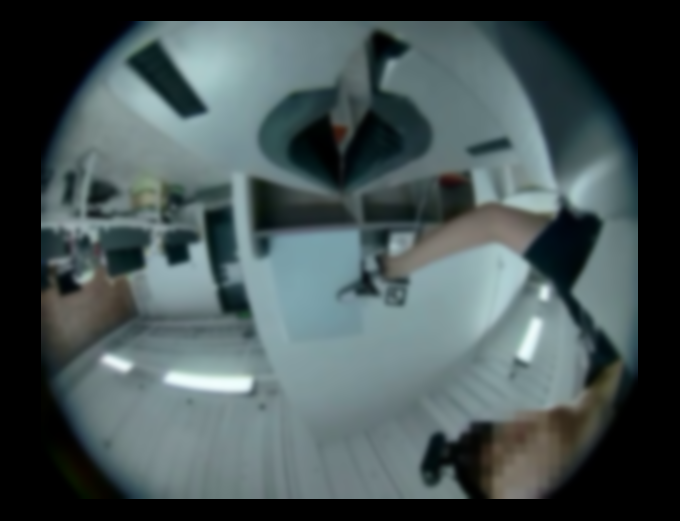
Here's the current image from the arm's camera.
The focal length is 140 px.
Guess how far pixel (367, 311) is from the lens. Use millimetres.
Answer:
544
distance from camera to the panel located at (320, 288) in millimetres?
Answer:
385
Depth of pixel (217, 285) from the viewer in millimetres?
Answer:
2666
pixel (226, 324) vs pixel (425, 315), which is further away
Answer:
pixel (226, 324)
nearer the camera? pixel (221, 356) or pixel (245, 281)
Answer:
pixel (245, 281)
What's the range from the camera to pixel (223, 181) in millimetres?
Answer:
1976
